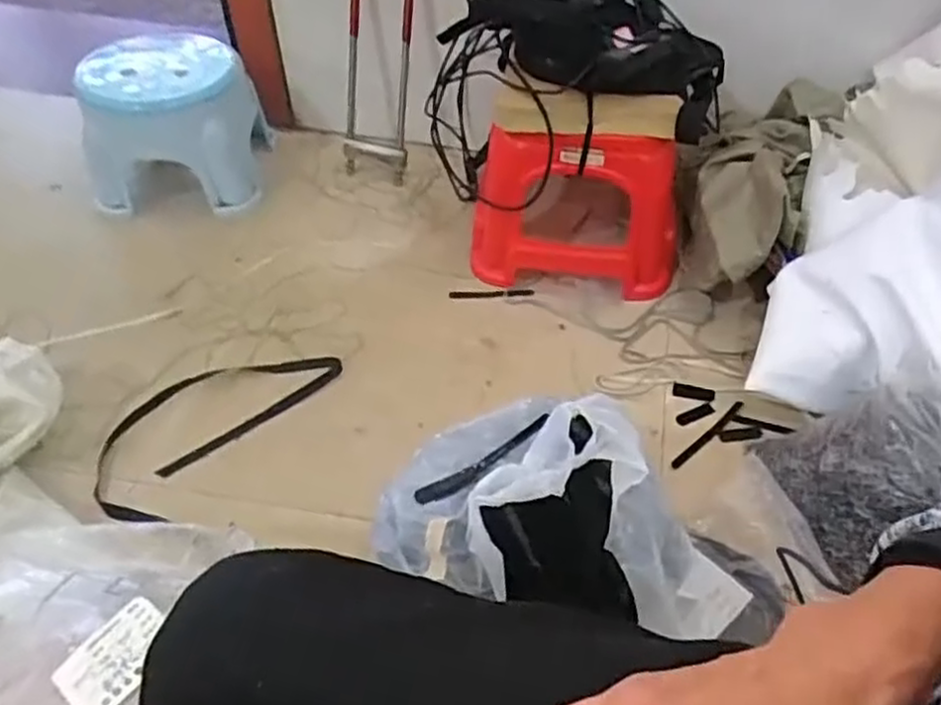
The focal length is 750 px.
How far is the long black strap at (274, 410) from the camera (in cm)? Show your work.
Opposite edges: (121, 521), (318, 357)
True size ≈ 31.9 cm
Size in pixels = √((318 - 121)² + (521 - 357)²) = 256 px
Distance = focal length · true size / size in pixels = 750 · 31.9 / 256 = 93.5 cm
